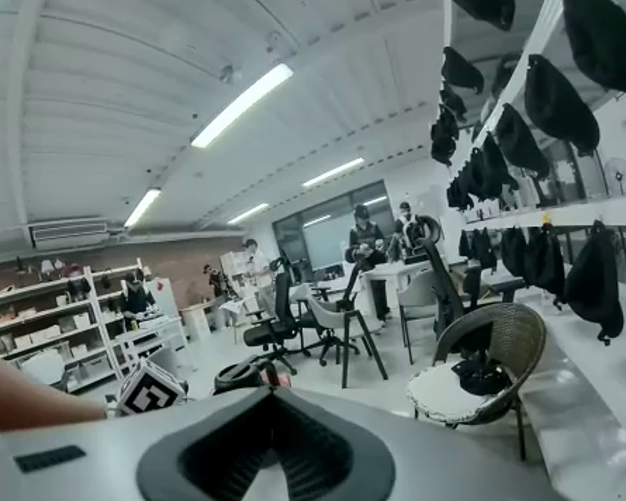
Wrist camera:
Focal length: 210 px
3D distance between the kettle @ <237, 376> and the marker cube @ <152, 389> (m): 0.19
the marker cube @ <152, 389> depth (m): 0.17
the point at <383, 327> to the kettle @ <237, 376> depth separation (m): 2.28
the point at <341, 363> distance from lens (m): 1.93
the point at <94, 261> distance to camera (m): 2.76
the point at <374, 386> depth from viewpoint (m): 1.46
